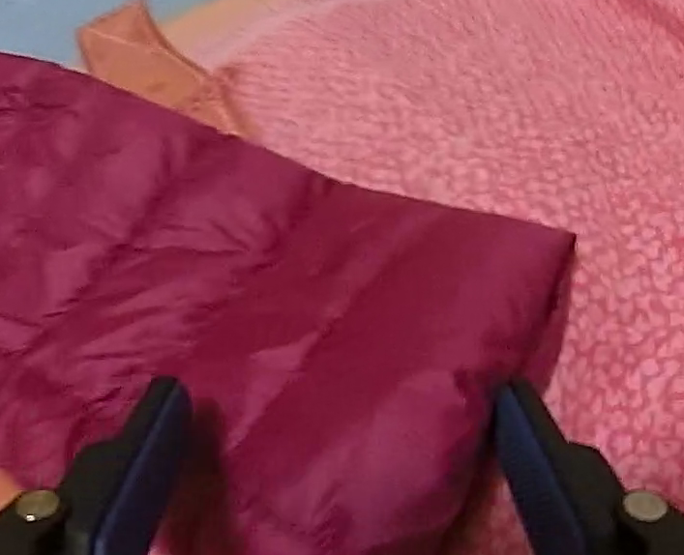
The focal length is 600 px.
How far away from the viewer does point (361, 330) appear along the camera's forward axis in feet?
0.405

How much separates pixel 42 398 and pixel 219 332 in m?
0.055

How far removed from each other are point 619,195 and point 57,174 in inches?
7.47

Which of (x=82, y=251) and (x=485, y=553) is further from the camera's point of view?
(x=82, y=251)

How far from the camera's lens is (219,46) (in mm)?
279

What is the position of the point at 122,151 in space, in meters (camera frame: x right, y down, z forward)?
(-0.075, -0.042, 0.189)

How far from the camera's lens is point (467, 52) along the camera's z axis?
0.240 m

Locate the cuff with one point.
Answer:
(411, 497)

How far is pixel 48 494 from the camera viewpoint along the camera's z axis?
2.96 inches

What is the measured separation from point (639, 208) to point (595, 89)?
6.9cm

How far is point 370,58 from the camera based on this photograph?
24.9 centimetres

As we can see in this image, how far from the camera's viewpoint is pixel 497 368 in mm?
112

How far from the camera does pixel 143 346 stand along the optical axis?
14.7cm

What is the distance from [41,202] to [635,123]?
8.43 inches

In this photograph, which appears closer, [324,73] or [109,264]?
[109,264]

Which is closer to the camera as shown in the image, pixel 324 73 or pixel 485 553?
pixel 485 553

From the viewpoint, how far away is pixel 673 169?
173mm

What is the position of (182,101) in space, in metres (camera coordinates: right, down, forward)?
(-0.073, -0.079, 0.254)
